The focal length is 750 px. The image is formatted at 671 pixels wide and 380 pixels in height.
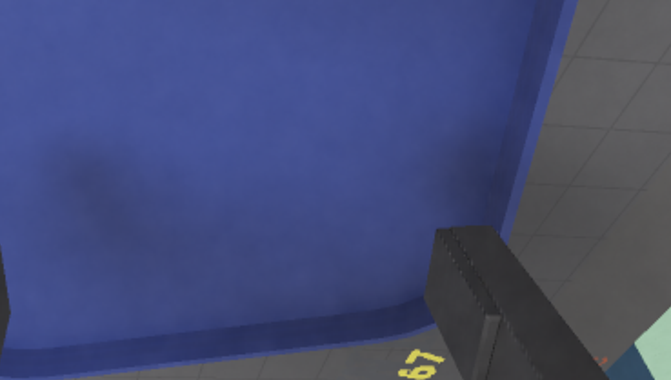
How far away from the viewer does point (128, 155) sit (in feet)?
0.594

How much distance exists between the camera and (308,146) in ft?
0.630

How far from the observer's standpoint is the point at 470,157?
207 millimetres

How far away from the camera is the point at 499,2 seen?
17.0 cm

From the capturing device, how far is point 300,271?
23.2 cm
